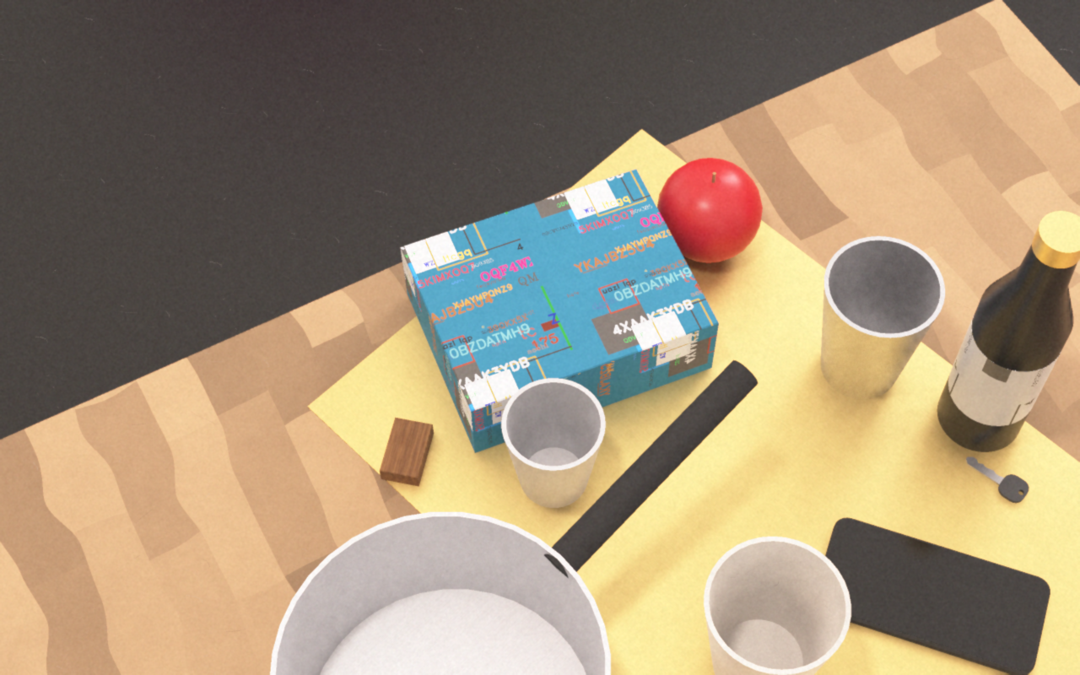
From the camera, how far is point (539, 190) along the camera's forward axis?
209.9 cm

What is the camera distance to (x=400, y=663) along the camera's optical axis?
1.083 m

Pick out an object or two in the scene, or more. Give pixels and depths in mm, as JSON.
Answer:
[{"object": "block", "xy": [407, 451], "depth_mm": 1151}, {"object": "phone", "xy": [940, 596], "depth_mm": 1098}]

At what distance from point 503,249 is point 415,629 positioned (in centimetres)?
27.6

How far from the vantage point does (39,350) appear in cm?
198.5

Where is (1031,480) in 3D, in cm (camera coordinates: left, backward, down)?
(-34.3, -115.0, 10.0)

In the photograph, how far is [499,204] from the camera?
2.088 m

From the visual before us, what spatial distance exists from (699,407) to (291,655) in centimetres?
29.4

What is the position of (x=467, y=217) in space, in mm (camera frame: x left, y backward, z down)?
(91, -2078, -152)

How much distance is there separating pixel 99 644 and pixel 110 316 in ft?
3.174

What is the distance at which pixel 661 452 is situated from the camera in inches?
40.07

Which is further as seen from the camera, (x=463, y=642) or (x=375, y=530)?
(x=463, y=642)

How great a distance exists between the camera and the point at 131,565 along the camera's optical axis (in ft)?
3.693

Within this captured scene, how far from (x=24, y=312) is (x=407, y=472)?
1.030m

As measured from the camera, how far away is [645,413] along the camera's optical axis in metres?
1.180

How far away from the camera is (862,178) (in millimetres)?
1286

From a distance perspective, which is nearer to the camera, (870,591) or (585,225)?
(870,591)

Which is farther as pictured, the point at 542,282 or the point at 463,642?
the point at 542,282
